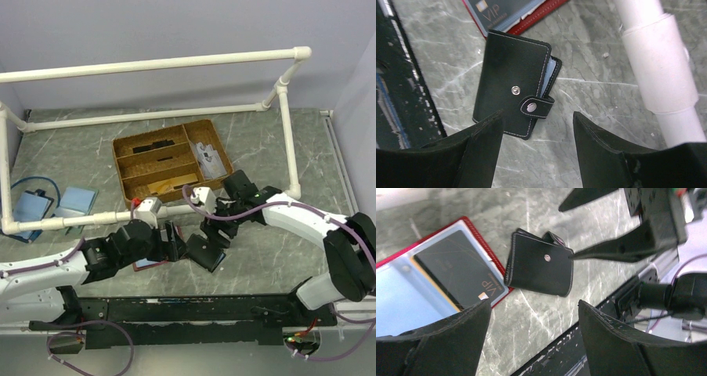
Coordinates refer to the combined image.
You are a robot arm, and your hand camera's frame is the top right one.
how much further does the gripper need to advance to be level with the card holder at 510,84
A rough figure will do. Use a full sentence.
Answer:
Depth-wise, along the approach, the card holder at 510,84 lies in front of the fingers by 4 cm.
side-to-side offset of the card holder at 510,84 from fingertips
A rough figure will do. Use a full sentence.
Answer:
For the fingers to line up with the card holder at 510,84, the hand should shift 3 cm left.
